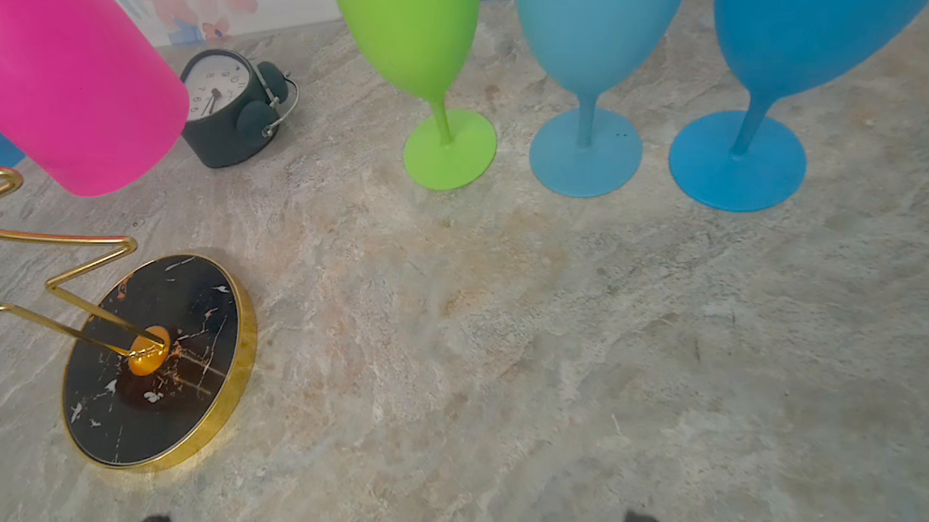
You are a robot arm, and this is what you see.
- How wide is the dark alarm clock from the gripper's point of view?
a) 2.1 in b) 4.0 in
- b
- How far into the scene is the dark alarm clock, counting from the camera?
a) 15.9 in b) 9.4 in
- a
